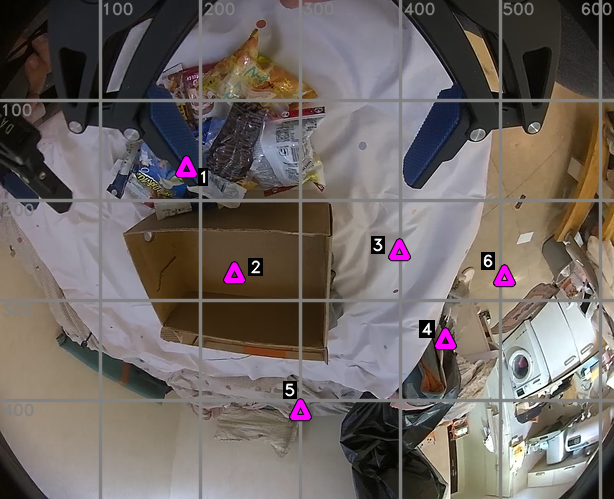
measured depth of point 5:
1160 mm
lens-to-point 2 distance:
391 mm
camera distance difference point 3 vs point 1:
273 mm
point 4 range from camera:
588 mm
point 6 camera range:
1125 mm
